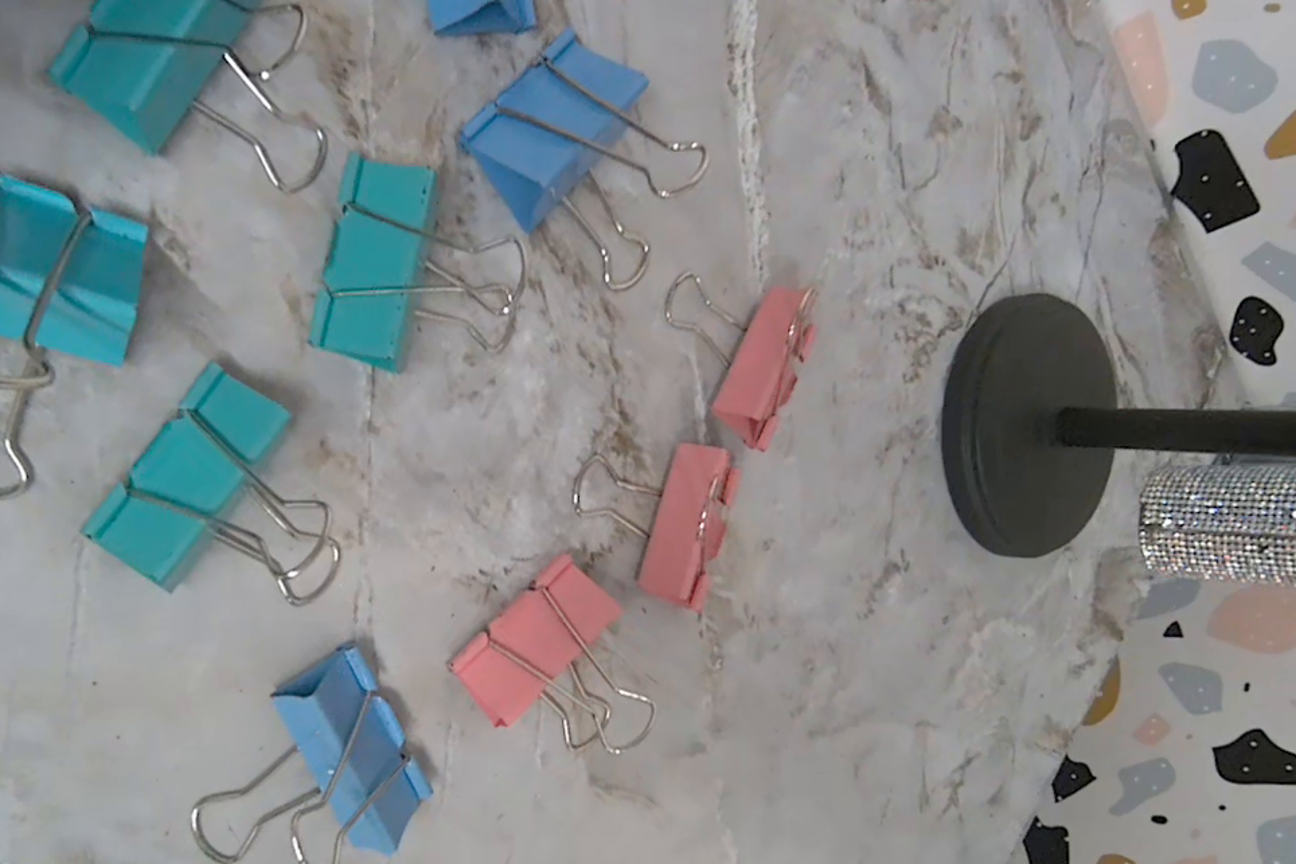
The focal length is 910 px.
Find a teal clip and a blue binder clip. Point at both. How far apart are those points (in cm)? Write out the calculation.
Teal clip: pixel (378, 273), depth ≈ 24.6 cm
Blue binder clip: pixel (539, 133), depth ≈ 26.4 cm
Gap across the image ≈ 6.1 cm
Depth gap = 26.4 - 24.6 = 1.8 cm
Total distance = √(gap across the image² + depth gap²) = √(6.1² + 1.8²) = 6.4 cm
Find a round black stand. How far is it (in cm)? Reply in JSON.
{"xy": [1033, 356], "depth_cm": 39.6}
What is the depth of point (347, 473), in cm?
26.1
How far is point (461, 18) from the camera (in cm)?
25.2
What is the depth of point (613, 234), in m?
0.300
